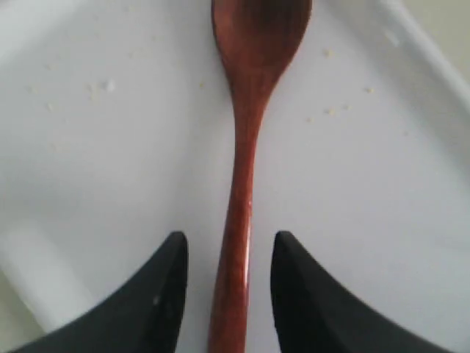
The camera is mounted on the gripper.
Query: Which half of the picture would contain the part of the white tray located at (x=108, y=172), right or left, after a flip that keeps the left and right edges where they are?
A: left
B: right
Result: A
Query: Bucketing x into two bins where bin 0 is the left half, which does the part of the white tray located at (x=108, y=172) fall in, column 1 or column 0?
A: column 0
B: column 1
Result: A
